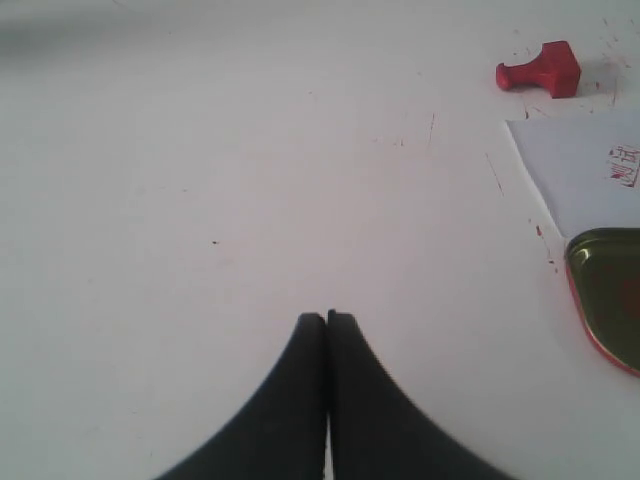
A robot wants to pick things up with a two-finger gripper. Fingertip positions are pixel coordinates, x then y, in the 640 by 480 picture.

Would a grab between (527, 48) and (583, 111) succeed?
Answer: Yes

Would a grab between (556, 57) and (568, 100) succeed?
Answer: Yes

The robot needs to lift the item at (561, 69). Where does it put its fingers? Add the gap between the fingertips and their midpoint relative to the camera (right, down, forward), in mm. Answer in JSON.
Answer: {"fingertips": [[480, 87], [587, 69]], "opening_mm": 84, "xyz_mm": [161, -104, 369]}

